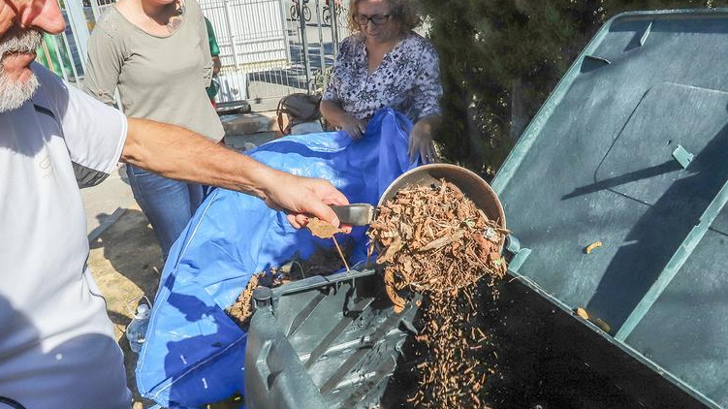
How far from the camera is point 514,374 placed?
7.97 ft

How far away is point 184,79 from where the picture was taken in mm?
3257

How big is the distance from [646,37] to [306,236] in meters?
1.96

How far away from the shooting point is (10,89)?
1.10 meters

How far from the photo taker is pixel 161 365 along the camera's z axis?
2.38 meters

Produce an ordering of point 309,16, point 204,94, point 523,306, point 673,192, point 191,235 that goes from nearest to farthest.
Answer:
point 673,192, point 523,306, point 191,235, point 204,94, point 309,16

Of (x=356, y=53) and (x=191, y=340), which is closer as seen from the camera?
(x=191, y=340)

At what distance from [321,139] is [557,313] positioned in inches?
79.3

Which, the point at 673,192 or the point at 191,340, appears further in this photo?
the point at 191,340

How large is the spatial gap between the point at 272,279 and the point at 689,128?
210 cm

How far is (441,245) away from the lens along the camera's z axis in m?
2.03

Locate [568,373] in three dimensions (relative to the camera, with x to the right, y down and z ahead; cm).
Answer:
(86, 73, 229)

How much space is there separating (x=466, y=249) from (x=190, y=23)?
8.09 ft

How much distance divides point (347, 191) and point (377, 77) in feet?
2.73

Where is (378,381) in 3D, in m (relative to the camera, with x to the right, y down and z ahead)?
(0.06, 0.84, 2.40)

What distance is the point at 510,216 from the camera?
233 cm

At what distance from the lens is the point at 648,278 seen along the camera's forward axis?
1.84 m

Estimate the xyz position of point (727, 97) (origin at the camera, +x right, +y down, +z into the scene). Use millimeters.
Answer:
(1210, -353, 1947)

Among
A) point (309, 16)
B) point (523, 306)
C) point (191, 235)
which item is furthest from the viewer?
point (309, 16)

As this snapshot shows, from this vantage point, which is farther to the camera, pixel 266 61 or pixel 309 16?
pixel 309 16

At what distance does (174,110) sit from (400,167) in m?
1.50

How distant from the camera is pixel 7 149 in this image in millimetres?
1216

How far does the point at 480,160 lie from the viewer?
5.07 m
